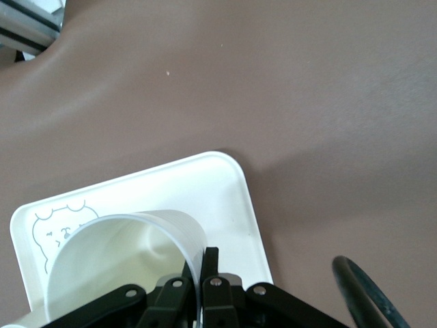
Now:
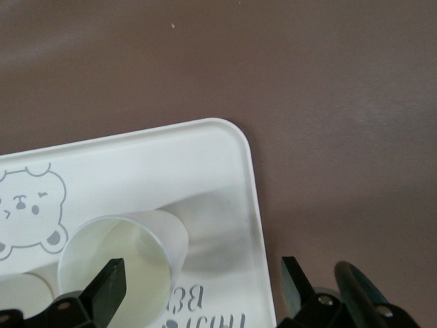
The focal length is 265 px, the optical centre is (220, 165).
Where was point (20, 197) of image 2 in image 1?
[65, 229]
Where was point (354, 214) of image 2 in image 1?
[344, 221]
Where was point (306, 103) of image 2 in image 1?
[290, 127]
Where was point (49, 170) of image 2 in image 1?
[85, 205]
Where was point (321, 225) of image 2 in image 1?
[315, 234]
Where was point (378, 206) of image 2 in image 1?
[365, 213]
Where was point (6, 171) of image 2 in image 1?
[52, 209]
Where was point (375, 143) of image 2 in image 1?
[356, 157]
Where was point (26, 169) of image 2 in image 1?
[67, 206]
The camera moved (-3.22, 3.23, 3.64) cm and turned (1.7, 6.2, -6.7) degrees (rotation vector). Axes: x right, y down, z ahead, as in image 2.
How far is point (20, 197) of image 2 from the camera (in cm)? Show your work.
Match in image 1: (65, 229)
Lens distortion: small
Without the rotation = (65, 229) rotated by (-1.7, -6.2, 6.7) degrees = (15, 221)
Shift in y = 221 - 197 = 24 px
Pixels from centre = 221 - 165 = 56 px
Depth = (focal length · move down - pixels from centre · move ahead) / shift = (265 · 3.23 - 56 · 3.64) / 24 = (855.95 - 203.84) / 24 = 652.11 / 24 = 27.2 cm
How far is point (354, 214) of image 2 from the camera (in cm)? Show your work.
Match in image 1: (344, 221)
Lens distortion: small
Without the rotation = (344, 221) rotated by (-1.7, -6.2, 6.7) degrees = (304, 239)
Shift in x = 304 - 354 = -50 px
Pixels from centre = 304 - 220 = 84 px
Depth = (focal length · move right - pixels from centre · move ahead) / shift = (265 · (-3.22) - 84 · 3.64) / (-50) = (-853.3 - 305.76) / (-50) = -1159.06 / (-50) = 23.2 cm
